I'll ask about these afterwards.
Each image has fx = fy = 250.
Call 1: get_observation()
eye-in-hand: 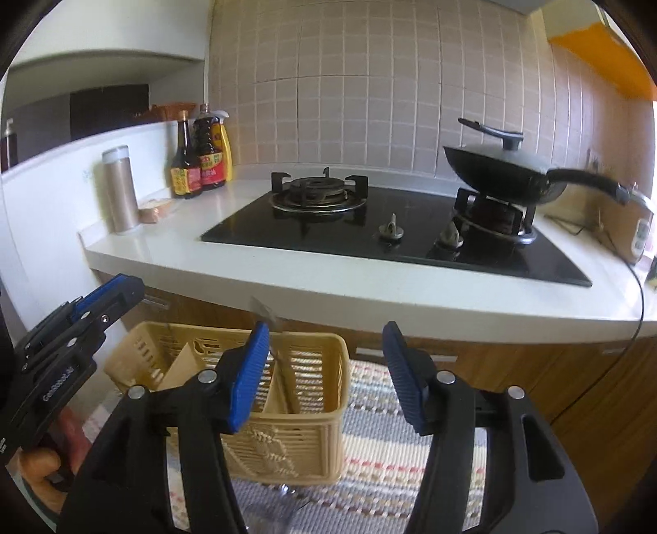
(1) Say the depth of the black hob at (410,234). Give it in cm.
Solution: That's 41 centimeters.
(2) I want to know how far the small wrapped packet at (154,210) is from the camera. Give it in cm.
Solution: Depth: 48 centimeters.
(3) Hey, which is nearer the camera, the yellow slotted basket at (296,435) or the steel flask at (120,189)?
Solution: Should be the yellow slotted basket.
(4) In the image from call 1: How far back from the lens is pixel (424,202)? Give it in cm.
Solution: Maybe 59 centimeters.
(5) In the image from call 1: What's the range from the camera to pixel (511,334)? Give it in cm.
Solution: Depth: 25 centimeters.
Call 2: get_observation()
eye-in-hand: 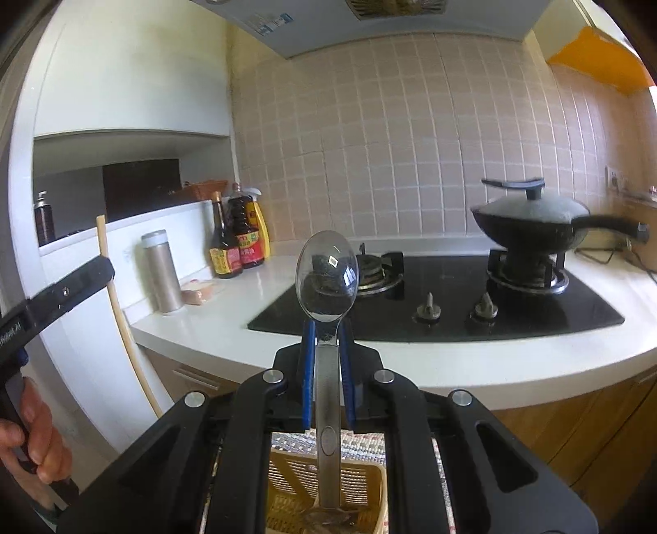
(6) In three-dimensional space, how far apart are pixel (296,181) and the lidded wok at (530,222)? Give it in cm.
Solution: roughly 73 centimeters
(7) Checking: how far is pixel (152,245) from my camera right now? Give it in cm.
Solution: Maybe 48 centimeters.
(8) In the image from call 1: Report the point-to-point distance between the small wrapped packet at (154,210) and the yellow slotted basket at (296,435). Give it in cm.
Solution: Around 57 centimeters.
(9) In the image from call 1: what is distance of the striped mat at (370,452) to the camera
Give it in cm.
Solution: I'd say 21 centimeters.
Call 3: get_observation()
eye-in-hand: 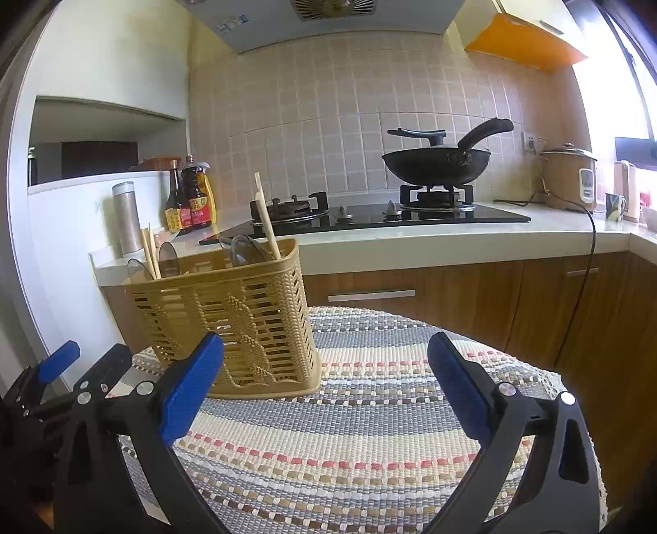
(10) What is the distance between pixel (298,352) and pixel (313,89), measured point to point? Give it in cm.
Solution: It comes to 96 centimeters.
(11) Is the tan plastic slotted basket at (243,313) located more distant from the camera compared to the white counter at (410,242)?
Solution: no
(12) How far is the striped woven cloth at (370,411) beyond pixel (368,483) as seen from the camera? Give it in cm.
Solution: Roughly 7 centimeters farther from the camera.
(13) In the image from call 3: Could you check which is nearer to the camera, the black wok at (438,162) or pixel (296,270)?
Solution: Pixel (296,270) is nearer the lens.
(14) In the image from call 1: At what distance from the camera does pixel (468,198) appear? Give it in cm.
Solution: Somewhere near 49 centimeters.
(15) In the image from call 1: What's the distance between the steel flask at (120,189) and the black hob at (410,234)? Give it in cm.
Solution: Straight line: 61 centimeters.
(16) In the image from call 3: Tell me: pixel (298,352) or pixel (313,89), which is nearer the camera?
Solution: Should be pixel (298,352).
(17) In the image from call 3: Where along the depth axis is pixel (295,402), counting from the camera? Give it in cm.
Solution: About 23 centimeters.
